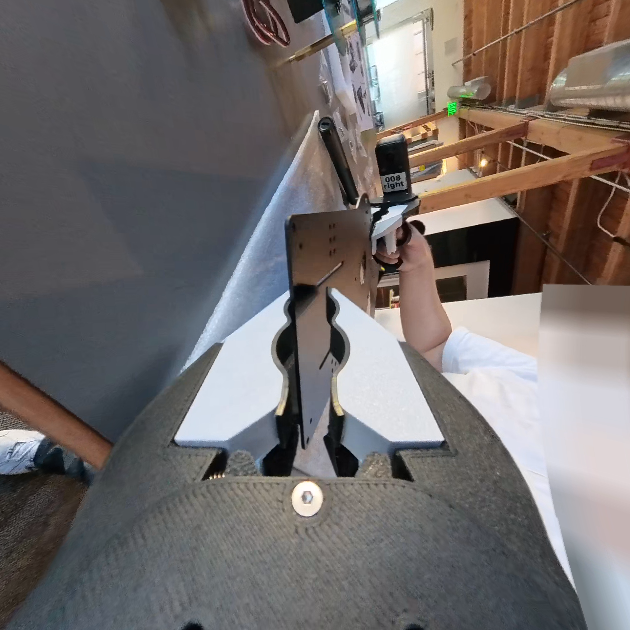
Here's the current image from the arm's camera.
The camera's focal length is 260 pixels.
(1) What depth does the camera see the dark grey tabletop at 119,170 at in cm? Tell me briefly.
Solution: It's 8.3 cm away.
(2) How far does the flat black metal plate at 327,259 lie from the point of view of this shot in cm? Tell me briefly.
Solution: It's about 16.2 cm away.
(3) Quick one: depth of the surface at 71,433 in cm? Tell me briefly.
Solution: Around 6.7 cm.
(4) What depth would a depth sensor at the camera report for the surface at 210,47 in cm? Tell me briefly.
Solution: 13.2 cm from the camera.
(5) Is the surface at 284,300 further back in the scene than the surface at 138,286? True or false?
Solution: True.
